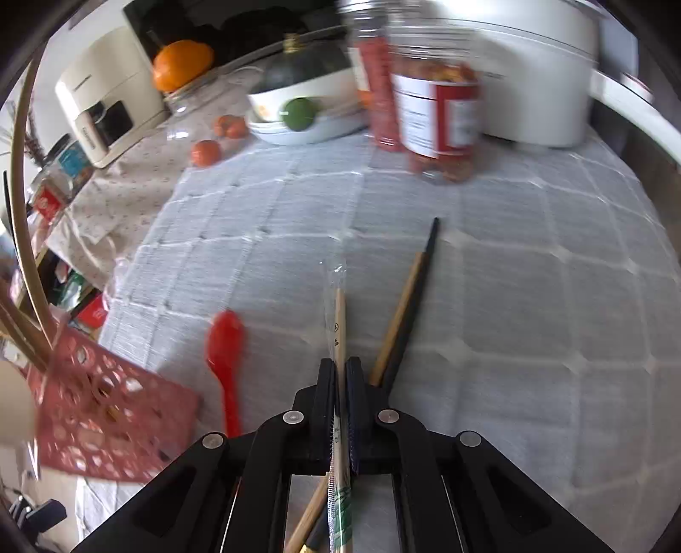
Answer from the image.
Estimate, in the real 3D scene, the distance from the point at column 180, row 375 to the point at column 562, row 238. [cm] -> 27.2
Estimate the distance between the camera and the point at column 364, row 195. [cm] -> 18.0
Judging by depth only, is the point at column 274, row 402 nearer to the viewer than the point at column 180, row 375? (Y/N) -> Y
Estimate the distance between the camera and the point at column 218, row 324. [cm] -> 15.1
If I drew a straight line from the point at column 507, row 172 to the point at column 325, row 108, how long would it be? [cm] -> 16.4
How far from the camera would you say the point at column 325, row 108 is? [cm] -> 18.7
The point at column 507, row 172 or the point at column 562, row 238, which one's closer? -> point at column 562, row 238
